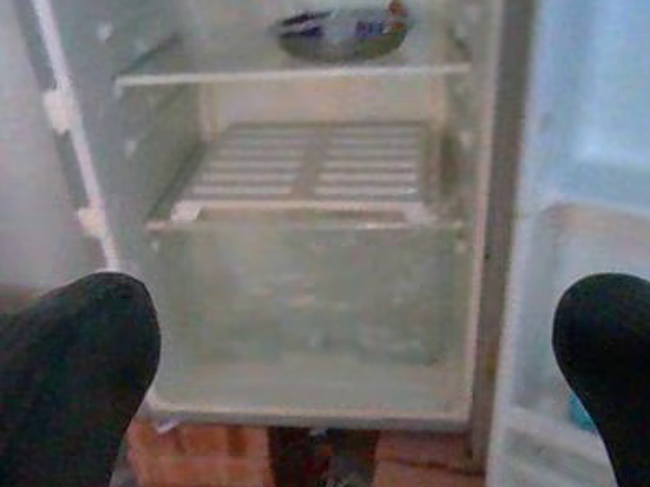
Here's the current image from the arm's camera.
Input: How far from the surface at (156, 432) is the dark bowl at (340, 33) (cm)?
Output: Looks like 56.1 cm.
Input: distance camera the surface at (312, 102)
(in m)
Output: Maybe 0.947 m.
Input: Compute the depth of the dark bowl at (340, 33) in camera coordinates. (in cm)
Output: About 70.2 cm from the camera.
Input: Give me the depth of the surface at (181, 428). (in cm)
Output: Approximately 88.5 cm.
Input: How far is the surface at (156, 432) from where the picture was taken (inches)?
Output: 35.0 in.
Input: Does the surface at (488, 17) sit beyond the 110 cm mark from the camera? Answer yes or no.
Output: no
